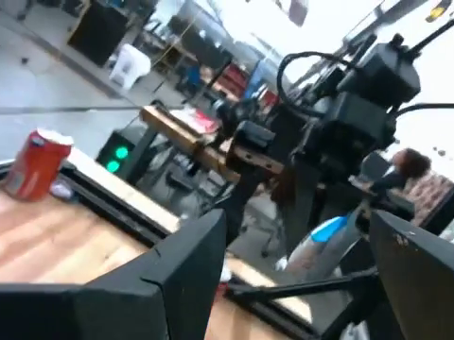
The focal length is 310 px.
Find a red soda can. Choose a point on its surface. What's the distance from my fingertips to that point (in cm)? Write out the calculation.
Where the fingertips would meet: pixel (301, 226), depth ≈ 11.0 cm
Red soda can: pixel (28, 180), depth ≈ 51.6 cm
Forward = object depth - fingertip depth = 51.6 - 11.0 = 40.6 cm
Right of the fingertips ≈ -42.6 cm
Down from the fingertips ≈ -0.5 cm
Distance = √(forward² + right² + down²) = √(40.6² + (-42.6)² + (-0.5)²) = 58.9 cm
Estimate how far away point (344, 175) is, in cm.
29.1
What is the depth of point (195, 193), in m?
2.68
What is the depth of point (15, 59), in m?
3.20
